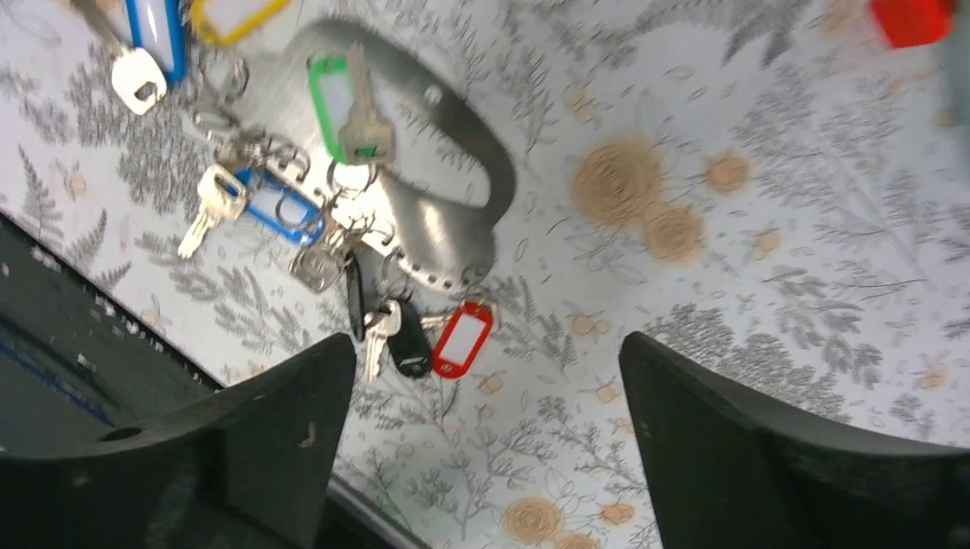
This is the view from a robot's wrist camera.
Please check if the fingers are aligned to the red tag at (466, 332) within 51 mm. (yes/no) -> No
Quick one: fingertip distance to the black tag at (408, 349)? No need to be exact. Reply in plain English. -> Measured from the fingertips, the black tag at (408, 349) is 131 mm away.
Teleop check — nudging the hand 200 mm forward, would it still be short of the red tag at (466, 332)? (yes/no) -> No
